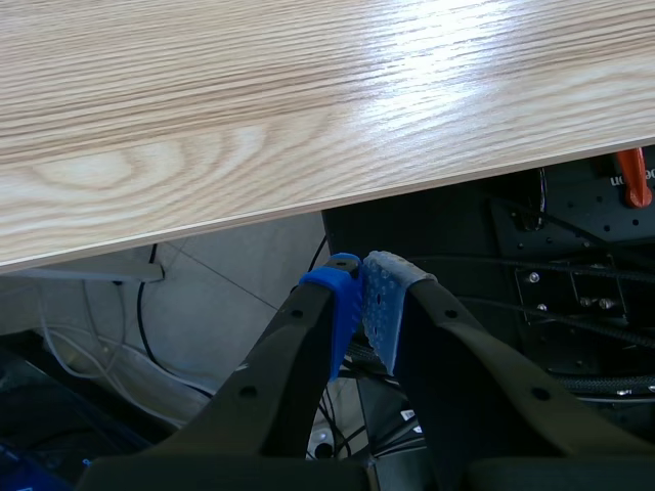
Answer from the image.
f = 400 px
**Question:** what is distance of the point at (111, 265) to the camera
**Answer:** 67.3cm

**Question:** Give me the range from the camera to the point at (304, 254).
**Answer:** 89.2cm

**Question:** distance from camera to the point at (271, 186)?
**Answer:** 15.5cm

**Question:** depth from camera for the point at (533, 91)
**Answer:** 16.4cm

**Question:** whether the point at (145, 65) is farther from the viewer than the point at (335, 228)
Return a boolean.
**Answer:** false

**Question:** Is the point at (294, 339) at less than 4cm from the camera? Return a boolean.
**Answer:** false

**Question:** In three-dimensional space, how far apart are the point at (304, 254) and the point at (335, 228)?
**Answer:** 50.7cm

